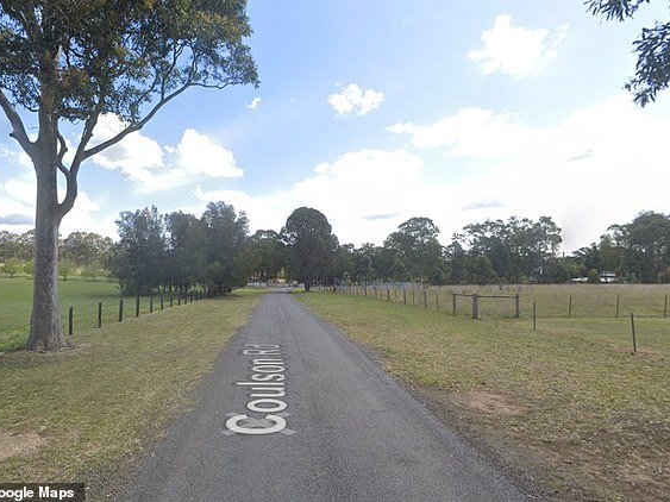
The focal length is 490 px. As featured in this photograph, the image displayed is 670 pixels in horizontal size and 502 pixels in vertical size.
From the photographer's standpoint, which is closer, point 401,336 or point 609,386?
point 609,386

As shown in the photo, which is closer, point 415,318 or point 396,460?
point 396,460

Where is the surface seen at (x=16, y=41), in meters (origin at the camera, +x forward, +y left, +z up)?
(10.73, 6.93, 4.57)

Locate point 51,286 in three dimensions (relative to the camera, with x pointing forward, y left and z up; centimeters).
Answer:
(1219, 700, -87)

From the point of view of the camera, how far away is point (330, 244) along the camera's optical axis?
3067 inches

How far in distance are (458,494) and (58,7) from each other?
1099 centimetres

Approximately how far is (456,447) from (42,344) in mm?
10747

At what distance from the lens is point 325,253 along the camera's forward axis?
7723 cm

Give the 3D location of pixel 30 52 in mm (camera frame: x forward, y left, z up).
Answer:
(10736, 6631, 4316)

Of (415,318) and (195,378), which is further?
(415,318)

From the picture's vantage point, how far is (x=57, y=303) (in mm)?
12478

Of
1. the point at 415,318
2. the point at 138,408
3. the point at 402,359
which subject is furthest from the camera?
the point at 415,318

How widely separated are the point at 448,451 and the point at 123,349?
392 inches

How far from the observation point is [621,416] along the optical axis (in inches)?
248

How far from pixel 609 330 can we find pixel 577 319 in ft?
13.9

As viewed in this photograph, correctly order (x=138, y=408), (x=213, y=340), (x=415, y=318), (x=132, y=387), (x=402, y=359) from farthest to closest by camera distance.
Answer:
(x=415, y=318) > (x=213, y=340) > (x=402, y=359) > (x=132, y=387) > (x=138, y=408)

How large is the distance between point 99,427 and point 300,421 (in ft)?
7.71

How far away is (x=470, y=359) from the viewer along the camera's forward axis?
10742 mm

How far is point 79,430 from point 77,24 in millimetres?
8565

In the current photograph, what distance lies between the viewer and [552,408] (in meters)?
6.69

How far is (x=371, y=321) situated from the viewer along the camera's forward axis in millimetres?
20146

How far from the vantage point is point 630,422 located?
6056 mm

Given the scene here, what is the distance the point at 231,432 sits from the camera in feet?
17.9
